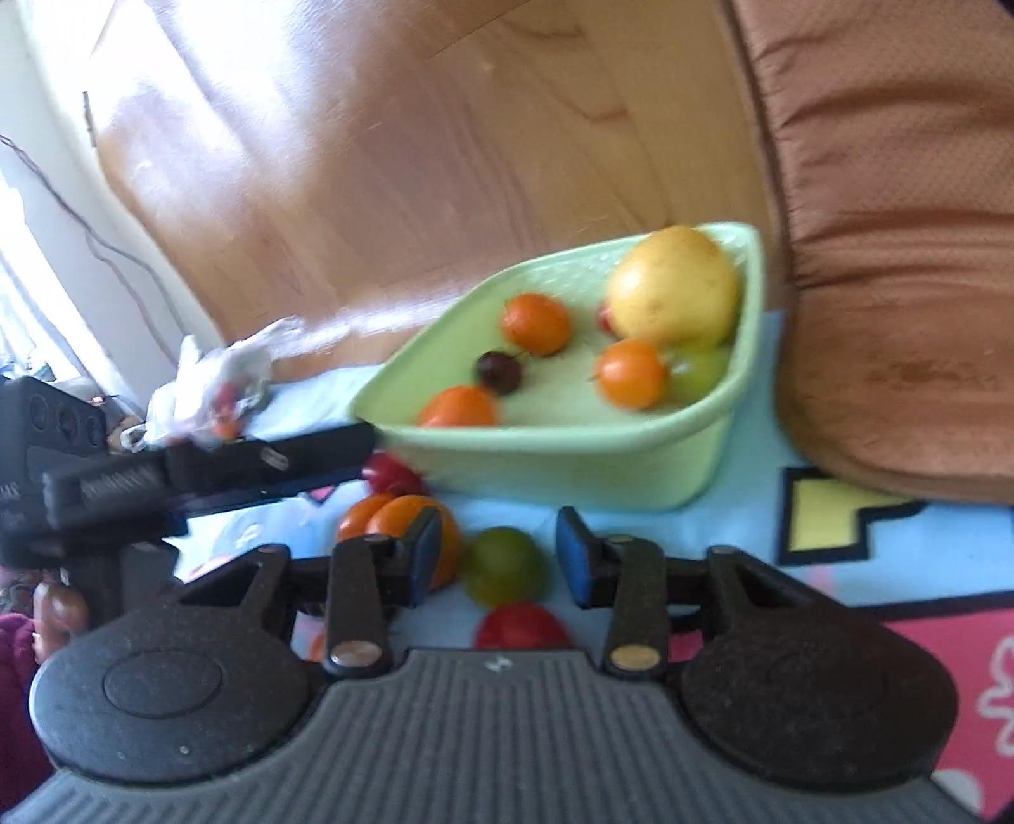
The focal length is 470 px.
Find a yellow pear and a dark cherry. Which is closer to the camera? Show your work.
Yellow pear: at (673, 287), depth ≈ 18.3 cm
Dark cherry: at (499, 369), depth ≈ 25.2 cm
Depths: 18.3 < 25.2
Closer: yellow pear
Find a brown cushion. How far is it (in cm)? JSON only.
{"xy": [888, 254], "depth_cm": 16.8}
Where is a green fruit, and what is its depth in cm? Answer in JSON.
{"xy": [504, 566], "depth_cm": 14.2}
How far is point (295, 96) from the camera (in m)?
0.274
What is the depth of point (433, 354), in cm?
26.0
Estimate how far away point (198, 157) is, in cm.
37.7
